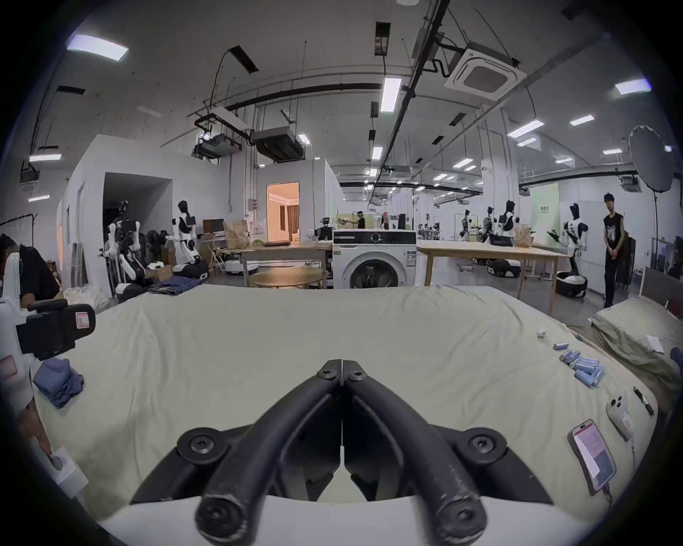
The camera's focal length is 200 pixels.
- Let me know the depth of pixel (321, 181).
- about 5888 mm
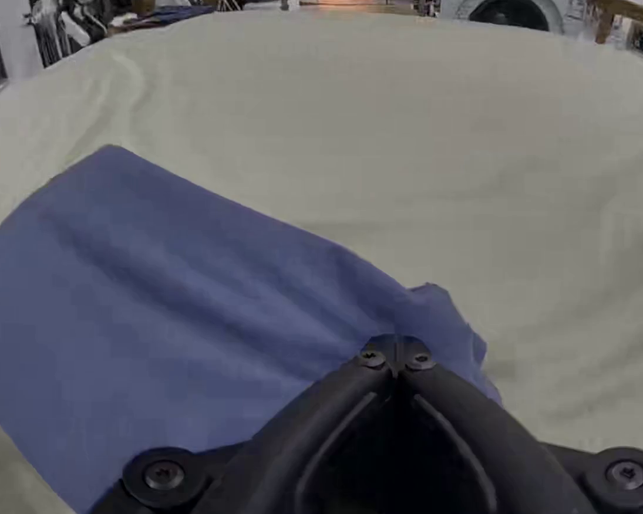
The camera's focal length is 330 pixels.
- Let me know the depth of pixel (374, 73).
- about 346 mm
